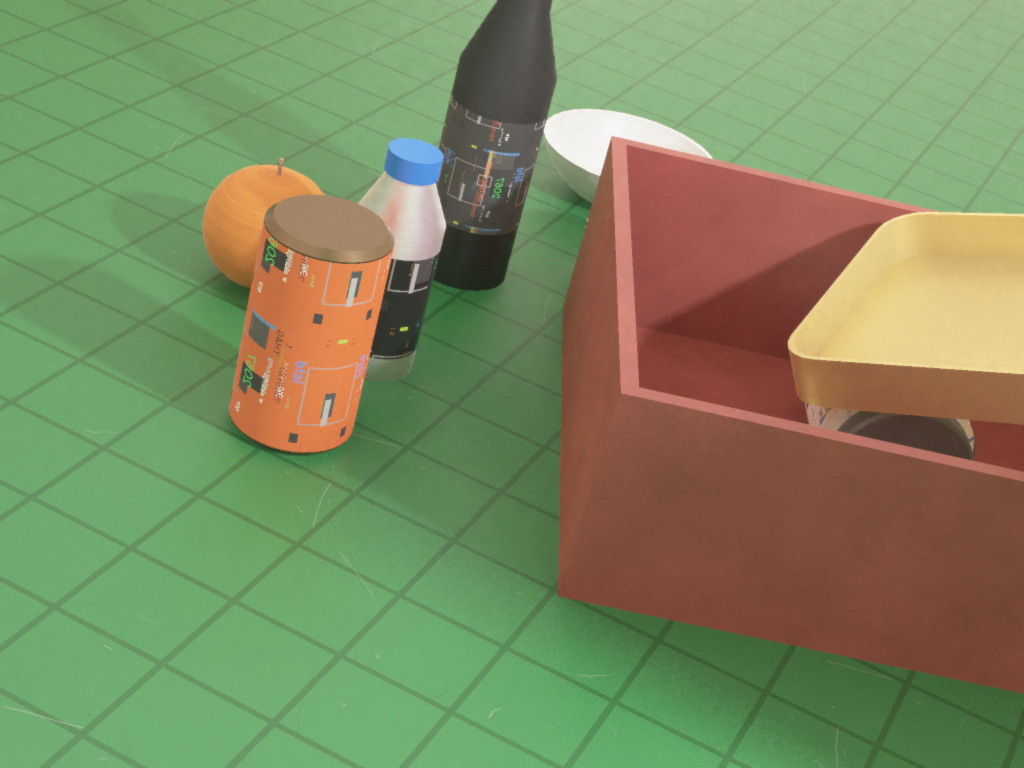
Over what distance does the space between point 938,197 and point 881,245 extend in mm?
408

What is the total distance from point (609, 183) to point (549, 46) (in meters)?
0.10

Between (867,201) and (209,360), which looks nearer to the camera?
(209,360)

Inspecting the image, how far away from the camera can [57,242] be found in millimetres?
1092

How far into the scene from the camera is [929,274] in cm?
108.5

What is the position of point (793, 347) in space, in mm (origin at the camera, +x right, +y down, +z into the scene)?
(150, -19, 990)

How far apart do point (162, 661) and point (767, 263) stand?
495 mm

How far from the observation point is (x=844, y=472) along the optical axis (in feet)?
2.85

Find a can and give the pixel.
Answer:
[310, 323]

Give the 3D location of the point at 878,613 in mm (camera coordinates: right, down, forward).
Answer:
(180, 113, 912)

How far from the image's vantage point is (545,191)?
1312 mm

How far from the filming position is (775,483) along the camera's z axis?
2.870 ft

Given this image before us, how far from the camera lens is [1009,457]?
1.13 m

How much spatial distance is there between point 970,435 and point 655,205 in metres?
0.24

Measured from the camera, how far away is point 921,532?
34.89 inches

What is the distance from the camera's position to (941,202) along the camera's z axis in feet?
4.82

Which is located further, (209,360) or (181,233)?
(181,233)

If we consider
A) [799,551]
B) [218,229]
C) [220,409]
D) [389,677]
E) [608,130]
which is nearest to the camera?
[389,677]
